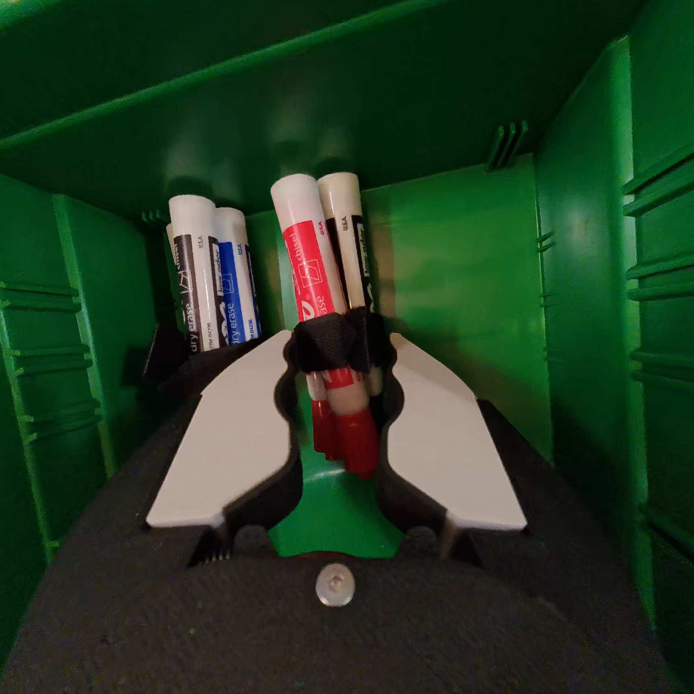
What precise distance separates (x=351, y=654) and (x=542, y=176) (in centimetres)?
16.6

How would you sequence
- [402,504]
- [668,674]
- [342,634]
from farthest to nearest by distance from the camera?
[668,674] → [402,504] → [342,634]

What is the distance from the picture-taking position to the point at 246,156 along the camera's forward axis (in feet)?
0.405

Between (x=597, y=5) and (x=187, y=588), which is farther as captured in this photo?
(x=597, y=5)

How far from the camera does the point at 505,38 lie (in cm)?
9.0

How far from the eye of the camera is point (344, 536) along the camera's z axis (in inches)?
6.66

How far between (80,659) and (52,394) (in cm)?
11.2

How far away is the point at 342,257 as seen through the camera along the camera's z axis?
0.137 meters

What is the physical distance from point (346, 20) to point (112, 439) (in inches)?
6.47

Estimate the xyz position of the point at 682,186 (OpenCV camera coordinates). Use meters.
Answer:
(0.075, -0.036, 0.077)

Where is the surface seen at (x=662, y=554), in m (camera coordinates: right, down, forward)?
(0.090, 0.060, 0.092)

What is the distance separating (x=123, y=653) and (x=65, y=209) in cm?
15.5

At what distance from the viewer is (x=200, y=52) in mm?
84

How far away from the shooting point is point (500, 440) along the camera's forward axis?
0.080 meters

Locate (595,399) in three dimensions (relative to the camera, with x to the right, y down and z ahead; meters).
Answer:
(0.086, 0.019, 0.115)

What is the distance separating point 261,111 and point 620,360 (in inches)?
5.26

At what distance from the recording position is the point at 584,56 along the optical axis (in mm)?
98

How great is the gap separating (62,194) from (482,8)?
0.155 meters

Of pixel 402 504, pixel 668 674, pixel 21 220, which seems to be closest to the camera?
pixel 402 504

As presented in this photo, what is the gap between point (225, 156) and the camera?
0.123 meters

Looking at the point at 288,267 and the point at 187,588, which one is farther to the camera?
the point at 288,267

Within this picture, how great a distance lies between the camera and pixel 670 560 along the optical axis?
0.090 meters
